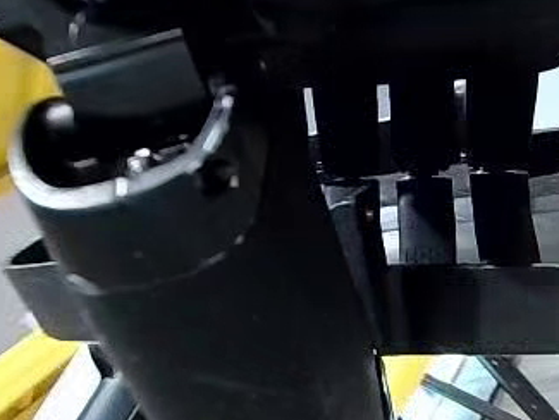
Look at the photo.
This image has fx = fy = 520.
- the surface at (327, 277) range from camera: 7.1 cm
- the surface at (484, 11) depth from viewpoint: 5.7 cm
- the surface at (300, 331) distance from viewpoint: 7.0 cm
- the surface at (484, 11) / the surface at (36, 114) distance: 5.3 cm
- the surface at (329, 286) camera range: 7.1 cm
- depth reading for the surface at (36, 114): 6.7 cm
